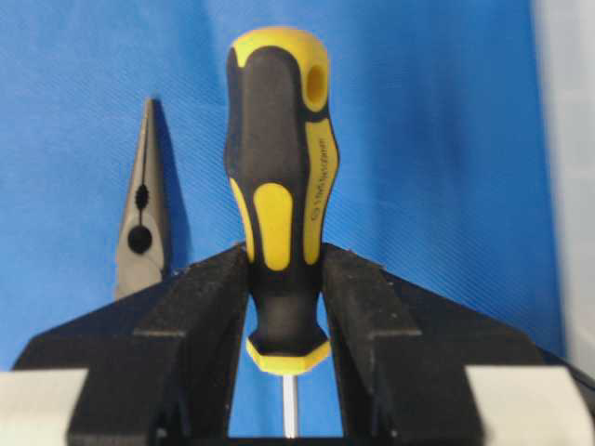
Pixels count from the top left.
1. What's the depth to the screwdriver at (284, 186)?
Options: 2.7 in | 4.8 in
4.8 in
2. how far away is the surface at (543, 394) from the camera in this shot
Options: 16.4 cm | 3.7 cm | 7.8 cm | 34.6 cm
7.8 cm
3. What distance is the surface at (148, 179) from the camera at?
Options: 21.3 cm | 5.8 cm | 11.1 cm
21.3 cm
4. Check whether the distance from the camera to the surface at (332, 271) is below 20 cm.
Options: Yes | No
Yes
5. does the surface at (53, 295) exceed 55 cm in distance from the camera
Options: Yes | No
No
